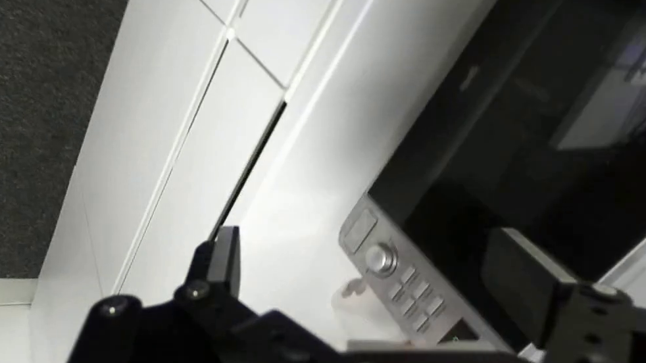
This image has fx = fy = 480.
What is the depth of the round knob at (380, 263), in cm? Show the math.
Real size ~ 3.6 cm
Edge pixels: (380, 243), (380, 275)
Size in pixels = 275 - 243 = 32 px
Depth = focal length * real size / size in pixels = 480 * 3.6 / 32 = 54.0 cm
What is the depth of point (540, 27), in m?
0.454
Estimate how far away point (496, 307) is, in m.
0.432
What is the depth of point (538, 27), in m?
0.455
